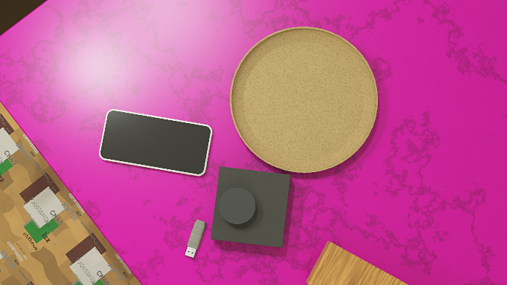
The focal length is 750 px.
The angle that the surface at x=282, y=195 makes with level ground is 0 degrees.
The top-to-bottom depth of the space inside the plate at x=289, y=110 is 1.5 centimetres.
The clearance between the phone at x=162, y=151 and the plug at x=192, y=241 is 5.8 centimetres.
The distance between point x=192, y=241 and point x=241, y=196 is 9.5 centimetres.
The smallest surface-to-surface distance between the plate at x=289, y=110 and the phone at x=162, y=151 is 3.3 centimetres.
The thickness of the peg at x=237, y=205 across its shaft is 4.7 centimetres.
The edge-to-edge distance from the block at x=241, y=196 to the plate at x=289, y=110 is 0.5 centimetres.
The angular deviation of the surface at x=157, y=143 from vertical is 90 degrees.
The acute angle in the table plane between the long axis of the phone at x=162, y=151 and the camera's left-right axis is 10 degrees.
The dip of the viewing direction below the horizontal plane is 84 degrees.
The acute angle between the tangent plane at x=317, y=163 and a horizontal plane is 32 degrees.
